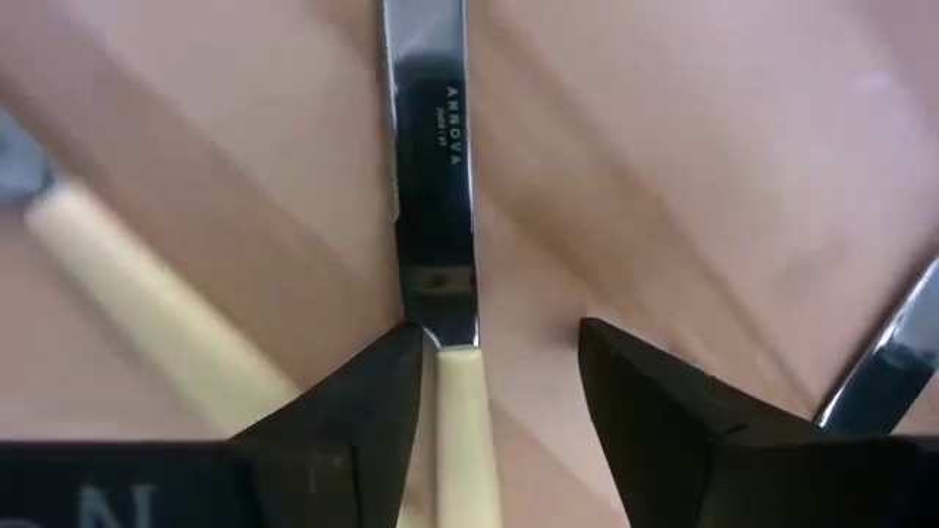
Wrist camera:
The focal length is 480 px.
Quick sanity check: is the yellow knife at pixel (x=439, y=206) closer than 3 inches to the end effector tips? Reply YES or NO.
YES.

